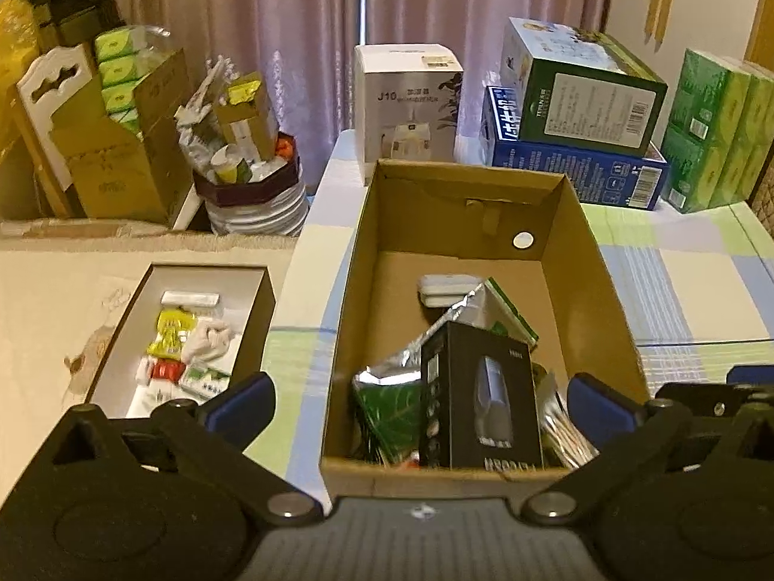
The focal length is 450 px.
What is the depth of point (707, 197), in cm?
66.7
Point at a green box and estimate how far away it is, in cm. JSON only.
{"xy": [711, 90], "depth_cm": 53.5}
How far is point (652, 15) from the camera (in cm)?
95.2
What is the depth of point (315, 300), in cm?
48.7
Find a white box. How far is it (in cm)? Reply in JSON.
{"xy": [405, 87], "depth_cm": 55.4}
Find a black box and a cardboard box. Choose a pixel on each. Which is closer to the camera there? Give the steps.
Black box: pixel (479, 408), depth ~ 29.4 cm
Cardboard box: pixel (585, 92), depth ~ 54.0 cm
Depths: 29.4 < 54.0
Answer: black box
